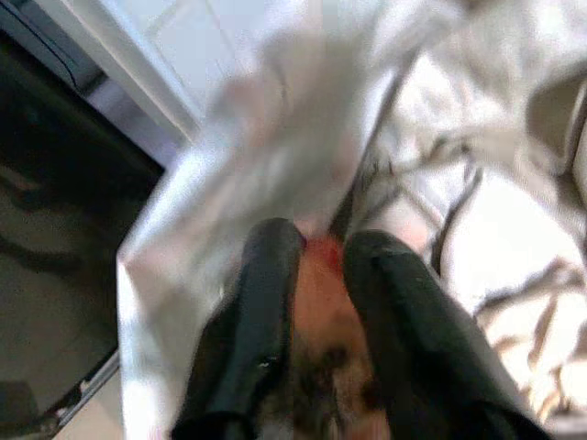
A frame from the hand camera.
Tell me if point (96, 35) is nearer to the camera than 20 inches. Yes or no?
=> yes
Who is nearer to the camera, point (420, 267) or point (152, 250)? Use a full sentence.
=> Of point (420, 267) and point (152, 250), the camera is closer to point (420, 267).
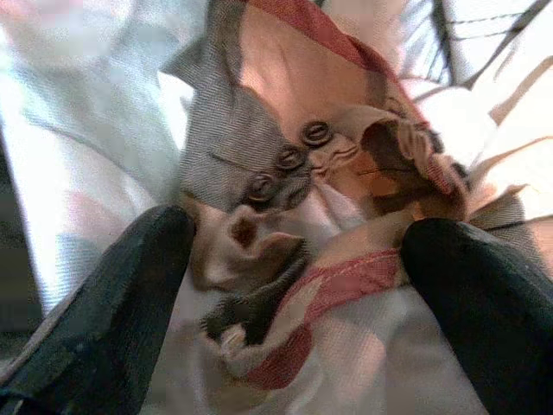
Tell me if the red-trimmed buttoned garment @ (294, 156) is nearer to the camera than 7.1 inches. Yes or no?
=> yes
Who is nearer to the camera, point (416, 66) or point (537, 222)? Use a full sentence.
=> Of point (416, 66) and point (537, 222), the camera is closer to point (537, 222).
